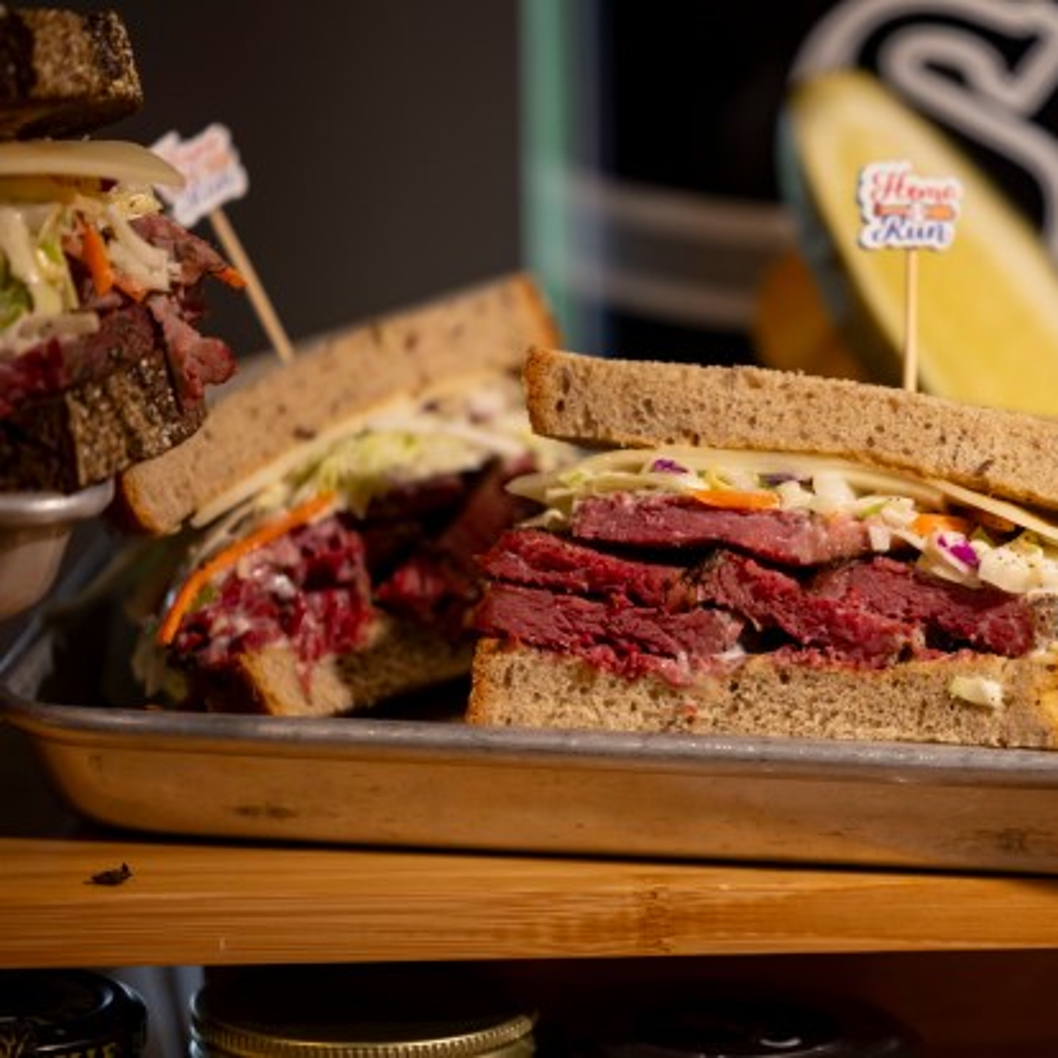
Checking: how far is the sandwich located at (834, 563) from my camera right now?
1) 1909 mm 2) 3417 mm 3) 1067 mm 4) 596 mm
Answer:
4
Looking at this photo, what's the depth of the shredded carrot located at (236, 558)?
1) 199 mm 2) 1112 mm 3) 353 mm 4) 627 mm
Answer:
4
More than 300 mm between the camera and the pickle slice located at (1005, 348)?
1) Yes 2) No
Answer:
1
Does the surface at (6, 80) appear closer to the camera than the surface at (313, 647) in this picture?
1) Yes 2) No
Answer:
1
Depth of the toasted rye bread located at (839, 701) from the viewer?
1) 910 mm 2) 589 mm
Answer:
2
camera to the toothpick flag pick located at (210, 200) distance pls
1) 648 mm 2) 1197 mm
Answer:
1
